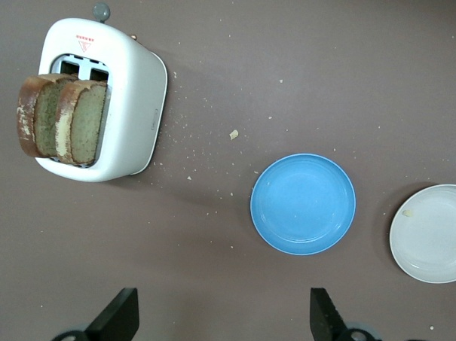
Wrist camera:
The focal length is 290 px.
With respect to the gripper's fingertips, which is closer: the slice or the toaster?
slice
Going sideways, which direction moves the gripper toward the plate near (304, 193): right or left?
right
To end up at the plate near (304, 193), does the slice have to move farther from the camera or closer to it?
farther
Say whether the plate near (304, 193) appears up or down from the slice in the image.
down
